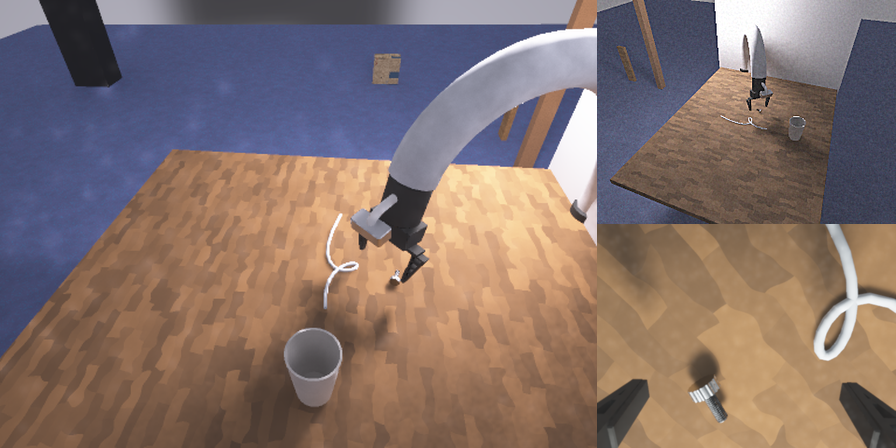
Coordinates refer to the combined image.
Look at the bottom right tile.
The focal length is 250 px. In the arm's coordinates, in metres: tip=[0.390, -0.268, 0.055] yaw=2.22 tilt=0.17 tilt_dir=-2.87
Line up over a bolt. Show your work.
Bolt: at (706, 392)
Going straight down, the gripper lands at: (740, 360)
Error right in the picture ≈ -0.020 m
Error up in the picture ≈ -0.013 m
Picture right, in the arm's axes = (cos(yaw), sin(yaw)) = (cos(2.22), sin(2.22)) = (-0.605, 0.797)
Picture up, in the arm's axes = (-sin(yaw), cos(yaw)) = (-0.797, -0.605)
Move = error right × picture right + error up × picture up = -0.020 × (-0.605, 0.797) + (-0.013) × (-0.797, -0.605) = (0.022, -0.008) m
Goal = tip + move = (0.390, -0.268) + (0.022, -0.008) = (0.412, -0.276) m
Distance to move = √(0.022² + (-0.008)²) = 0.023 m
Lined up before moving (within 0.02 m)? 0.023 ≥ 0.02, so no
